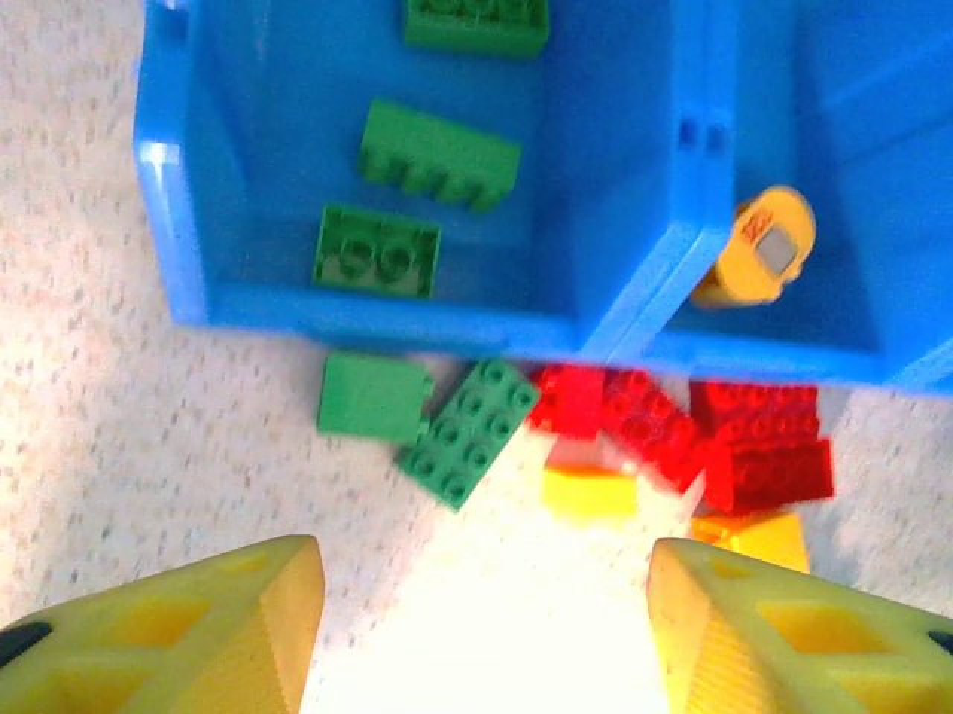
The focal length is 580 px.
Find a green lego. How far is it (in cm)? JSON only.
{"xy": [419, 152], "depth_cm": 23.0}
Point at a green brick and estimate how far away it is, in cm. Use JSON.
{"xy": [368, 252], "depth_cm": 23.7}
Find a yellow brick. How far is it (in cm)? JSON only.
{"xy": [769, 536], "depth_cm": 26.8}
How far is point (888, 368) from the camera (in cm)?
25.8
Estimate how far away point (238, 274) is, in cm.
23.2
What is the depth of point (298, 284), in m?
0.245
